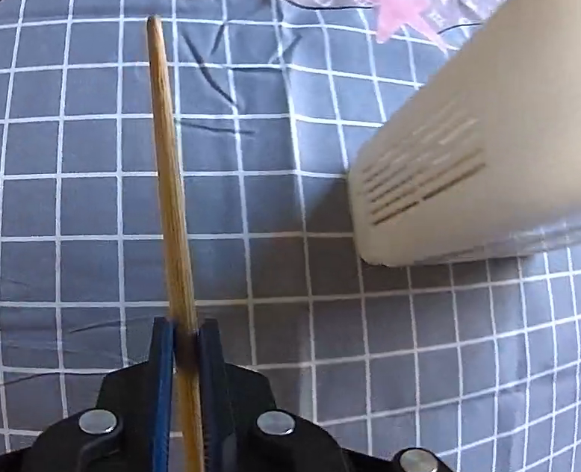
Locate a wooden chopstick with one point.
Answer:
[168, 164]

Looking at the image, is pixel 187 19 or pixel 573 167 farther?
pixel 187 19

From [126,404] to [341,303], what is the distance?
0.420 ft

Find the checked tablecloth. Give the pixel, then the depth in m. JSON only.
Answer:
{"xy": [36, 194], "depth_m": 0.169}

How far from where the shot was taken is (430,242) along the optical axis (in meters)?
0.156

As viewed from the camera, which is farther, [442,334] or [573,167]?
[442,334]

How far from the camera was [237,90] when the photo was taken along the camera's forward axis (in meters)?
0.205

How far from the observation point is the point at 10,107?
0.172 m

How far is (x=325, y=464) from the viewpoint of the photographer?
0.073m

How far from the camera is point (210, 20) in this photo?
0.686 ft

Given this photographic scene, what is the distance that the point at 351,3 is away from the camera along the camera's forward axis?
238 mm

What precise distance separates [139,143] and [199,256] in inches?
2.17

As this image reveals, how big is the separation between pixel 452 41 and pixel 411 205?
157 mm

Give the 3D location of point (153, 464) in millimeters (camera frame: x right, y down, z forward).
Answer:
(-22, 41, 72)

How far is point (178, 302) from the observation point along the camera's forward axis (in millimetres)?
122

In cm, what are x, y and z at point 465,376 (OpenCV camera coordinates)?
(9.1, 7.0, 21.4)

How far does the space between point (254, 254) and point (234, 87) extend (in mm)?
78

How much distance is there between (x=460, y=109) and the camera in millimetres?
125
